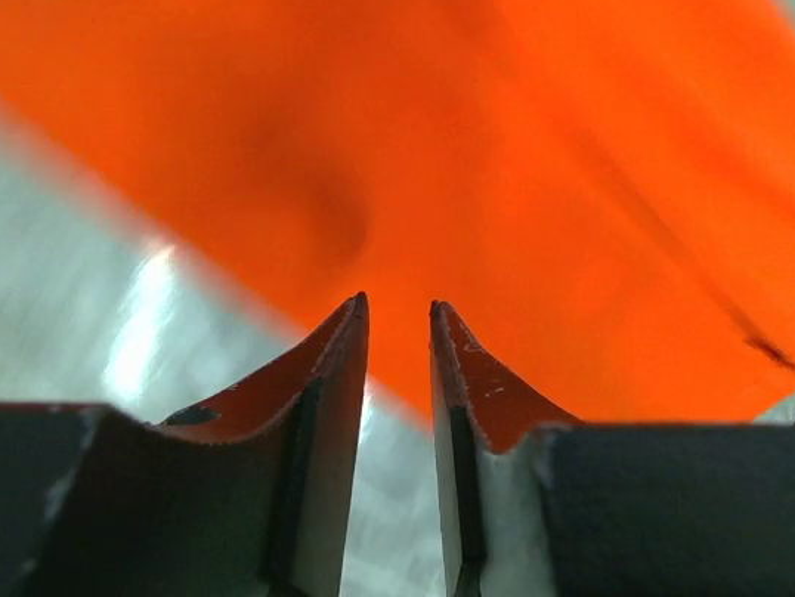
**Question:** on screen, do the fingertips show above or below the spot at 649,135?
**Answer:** below

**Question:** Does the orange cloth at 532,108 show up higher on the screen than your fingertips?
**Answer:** yes

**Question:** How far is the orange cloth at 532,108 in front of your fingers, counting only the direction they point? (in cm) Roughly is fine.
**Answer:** 10 centimeters

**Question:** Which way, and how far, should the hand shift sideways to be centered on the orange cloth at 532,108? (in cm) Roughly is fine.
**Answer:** 5 centimeters right

